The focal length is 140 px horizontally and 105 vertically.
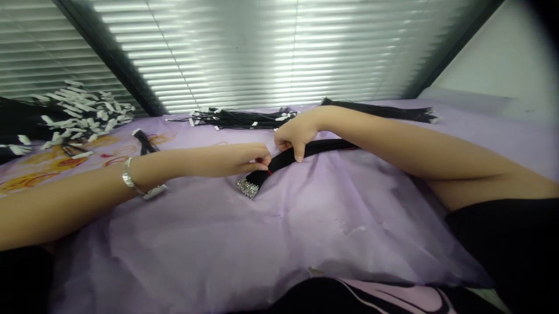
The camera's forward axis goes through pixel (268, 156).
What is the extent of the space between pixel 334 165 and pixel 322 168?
0.024 meters

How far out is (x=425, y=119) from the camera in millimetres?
371

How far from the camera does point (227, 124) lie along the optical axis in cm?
41.2

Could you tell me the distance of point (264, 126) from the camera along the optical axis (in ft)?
1.289

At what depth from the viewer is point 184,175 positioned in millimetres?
154

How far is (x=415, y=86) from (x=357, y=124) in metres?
0.690

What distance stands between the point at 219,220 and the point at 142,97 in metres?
0.627

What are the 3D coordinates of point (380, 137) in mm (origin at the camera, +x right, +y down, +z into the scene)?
(139, -32, 171)

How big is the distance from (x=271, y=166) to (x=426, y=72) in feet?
2.578

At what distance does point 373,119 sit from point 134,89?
68.4 centimetres

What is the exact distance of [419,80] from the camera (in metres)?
0.537

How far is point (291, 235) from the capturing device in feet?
0.497

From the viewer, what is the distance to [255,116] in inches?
17.08

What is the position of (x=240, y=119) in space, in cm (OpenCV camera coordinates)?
(-8.7, -15.1, 42.5)

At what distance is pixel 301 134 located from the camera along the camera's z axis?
8.23 inches

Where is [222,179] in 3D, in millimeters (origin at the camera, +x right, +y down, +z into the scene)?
(-76, 50, 228)

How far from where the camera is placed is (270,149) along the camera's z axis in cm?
30.7
